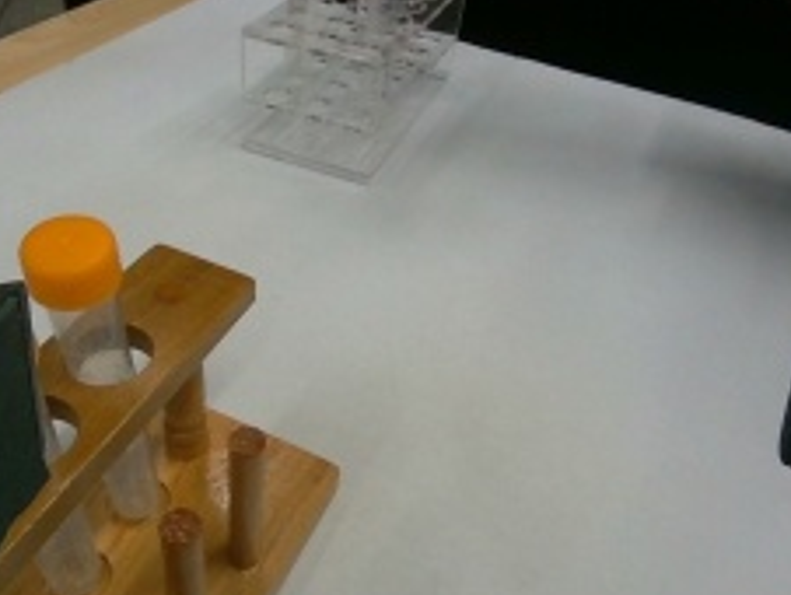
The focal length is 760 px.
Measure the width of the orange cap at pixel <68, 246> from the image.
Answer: Probably around 19 millimetres.
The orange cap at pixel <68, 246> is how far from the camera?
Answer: Around 166 millimetres.
